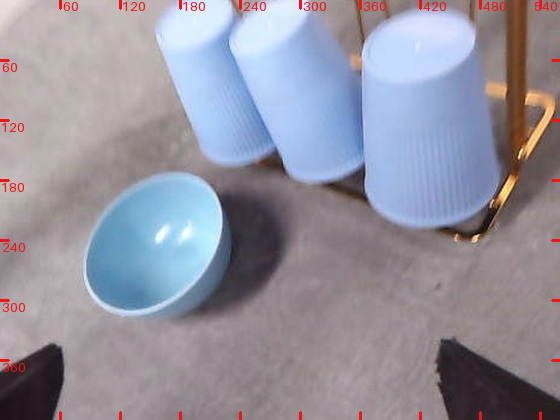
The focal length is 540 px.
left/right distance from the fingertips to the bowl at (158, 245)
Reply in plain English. Roughly 78mm left for the bowl at (158, 245).
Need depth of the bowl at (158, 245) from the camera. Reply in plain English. Looks like 455mm.
